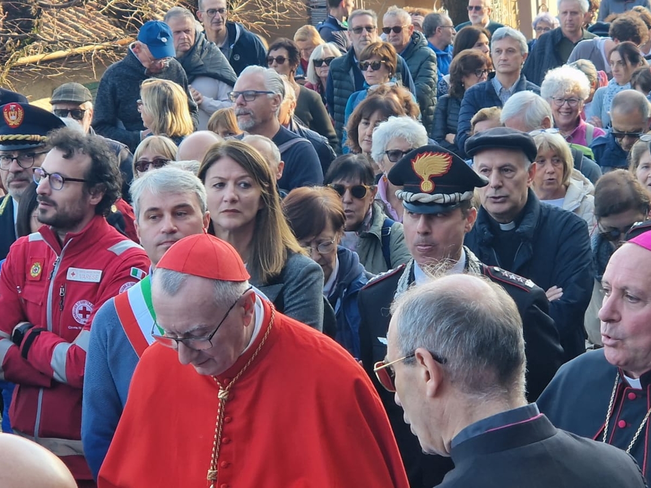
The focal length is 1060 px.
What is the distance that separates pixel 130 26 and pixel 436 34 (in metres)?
7.27

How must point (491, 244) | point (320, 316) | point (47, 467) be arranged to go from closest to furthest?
point (47, 467)
point (320, 316)
point (491, 244)

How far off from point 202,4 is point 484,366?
936 centimetres

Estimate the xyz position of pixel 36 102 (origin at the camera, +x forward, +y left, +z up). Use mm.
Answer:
(17423, 4701, 2314)

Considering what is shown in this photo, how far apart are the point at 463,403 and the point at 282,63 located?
8549mm

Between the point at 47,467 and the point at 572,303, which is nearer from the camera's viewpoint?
the point at 47,467

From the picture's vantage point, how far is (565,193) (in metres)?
6.76

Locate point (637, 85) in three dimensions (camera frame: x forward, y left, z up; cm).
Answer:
(1008, -299, 152)

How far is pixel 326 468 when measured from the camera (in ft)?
11.5

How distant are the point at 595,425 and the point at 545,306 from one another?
965 millimetres

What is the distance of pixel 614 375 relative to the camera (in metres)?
3.82

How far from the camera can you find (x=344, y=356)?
12.3 ft

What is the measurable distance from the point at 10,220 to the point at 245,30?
6.22m

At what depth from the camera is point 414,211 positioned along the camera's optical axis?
4.84 metres

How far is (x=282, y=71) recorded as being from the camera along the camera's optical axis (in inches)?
428

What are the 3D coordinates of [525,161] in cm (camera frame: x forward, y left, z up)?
(545, -103, 43)

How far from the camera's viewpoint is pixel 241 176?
15.9ft

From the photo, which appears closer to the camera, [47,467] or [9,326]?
[47,467]

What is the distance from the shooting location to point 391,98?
8231 millimetres

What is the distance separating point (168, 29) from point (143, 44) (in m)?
0.30

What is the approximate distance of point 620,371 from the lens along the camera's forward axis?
3.77 metres

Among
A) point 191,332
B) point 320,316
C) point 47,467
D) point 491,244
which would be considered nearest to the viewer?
point 47,467

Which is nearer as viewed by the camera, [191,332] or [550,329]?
[191,332]
